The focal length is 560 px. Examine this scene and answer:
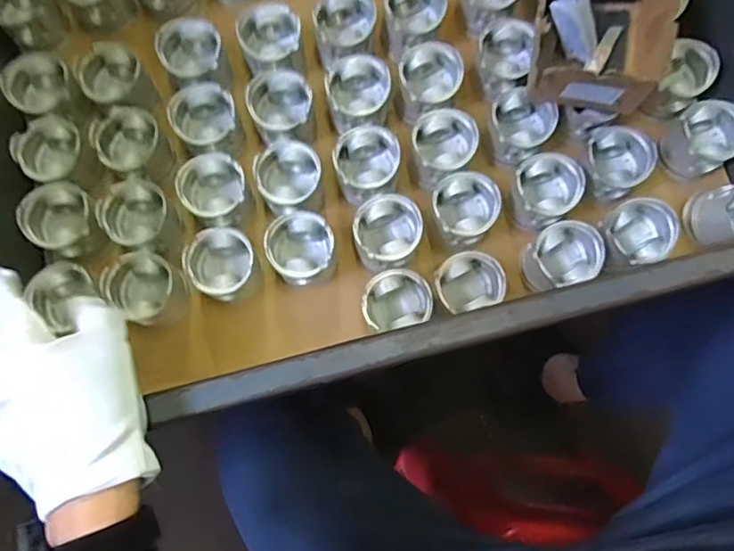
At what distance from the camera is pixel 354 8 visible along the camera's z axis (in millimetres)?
849

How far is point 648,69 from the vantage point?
0.773m

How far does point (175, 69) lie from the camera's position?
32.83 inches

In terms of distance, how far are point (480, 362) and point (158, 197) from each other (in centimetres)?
56.1

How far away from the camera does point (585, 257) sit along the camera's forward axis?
31.47 inches

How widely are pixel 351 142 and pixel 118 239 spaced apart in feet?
1.151

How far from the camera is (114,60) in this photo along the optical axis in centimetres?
83.0

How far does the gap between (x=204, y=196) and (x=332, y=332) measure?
10.78 inches

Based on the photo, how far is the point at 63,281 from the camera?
0.769 metres

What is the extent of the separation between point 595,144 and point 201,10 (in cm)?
65.6

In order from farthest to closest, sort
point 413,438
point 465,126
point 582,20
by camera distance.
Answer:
point 413,438 → point 465,126 → point 582,20

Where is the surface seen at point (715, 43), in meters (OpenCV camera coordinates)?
(0.499, -0.332, 0.804)

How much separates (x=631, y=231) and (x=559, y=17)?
0.318m

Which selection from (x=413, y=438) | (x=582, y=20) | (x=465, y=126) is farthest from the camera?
(x=413, y=438)

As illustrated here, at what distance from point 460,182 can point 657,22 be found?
0.335 metres

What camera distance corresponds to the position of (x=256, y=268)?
2.763 ft

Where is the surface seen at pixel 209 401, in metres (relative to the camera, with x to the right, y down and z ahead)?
(-0.097, 0.078, 0.348)

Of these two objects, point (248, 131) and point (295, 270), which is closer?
point (295, 270)

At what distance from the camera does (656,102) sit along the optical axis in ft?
2.764

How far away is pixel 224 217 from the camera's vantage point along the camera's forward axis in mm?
791

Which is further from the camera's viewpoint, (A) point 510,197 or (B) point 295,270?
(A) point 510,197

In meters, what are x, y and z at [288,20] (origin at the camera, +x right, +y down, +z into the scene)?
(-0.119, -0.386, 0.851)

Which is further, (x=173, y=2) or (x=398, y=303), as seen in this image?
(x=173, y=2)
